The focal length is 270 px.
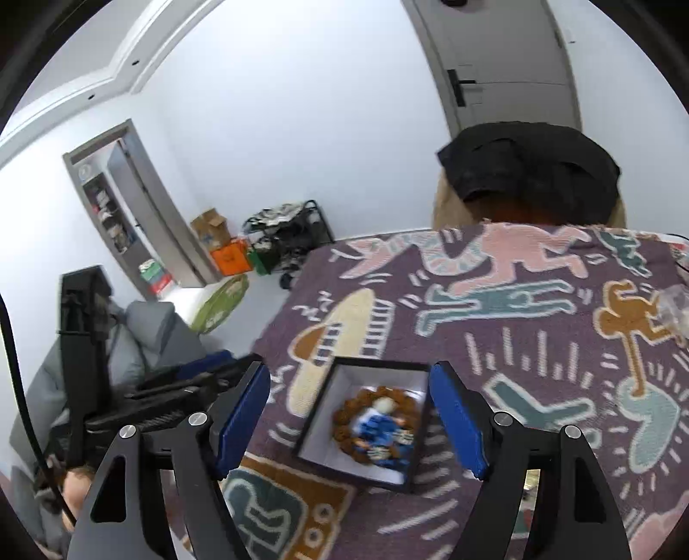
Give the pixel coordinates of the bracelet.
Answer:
(345, 420)

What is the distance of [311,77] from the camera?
3.973 ft

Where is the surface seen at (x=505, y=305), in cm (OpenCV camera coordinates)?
(20.6, 1.2, 30.7)

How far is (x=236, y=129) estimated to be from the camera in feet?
5.15

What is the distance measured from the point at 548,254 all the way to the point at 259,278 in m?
2.25

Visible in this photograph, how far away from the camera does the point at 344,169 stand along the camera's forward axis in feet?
5.36

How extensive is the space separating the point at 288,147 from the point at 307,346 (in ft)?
5.56

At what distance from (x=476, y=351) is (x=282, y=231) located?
1864 mm

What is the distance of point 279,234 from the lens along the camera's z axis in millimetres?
1950

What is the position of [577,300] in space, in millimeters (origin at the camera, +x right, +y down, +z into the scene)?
(307, 5, 259)

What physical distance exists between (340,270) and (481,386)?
1.090 ft

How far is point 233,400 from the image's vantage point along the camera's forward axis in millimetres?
85

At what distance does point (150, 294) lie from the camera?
2750 millimetres

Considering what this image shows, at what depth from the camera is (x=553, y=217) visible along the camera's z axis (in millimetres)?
451

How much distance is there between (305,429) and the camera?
22.3 cm

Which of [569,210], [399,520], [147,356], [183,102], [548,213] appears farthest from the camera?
[183,102]

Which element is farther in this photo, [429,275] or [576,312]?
[429,275]

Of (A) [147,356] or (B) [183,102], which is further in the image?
(B) [183,102]
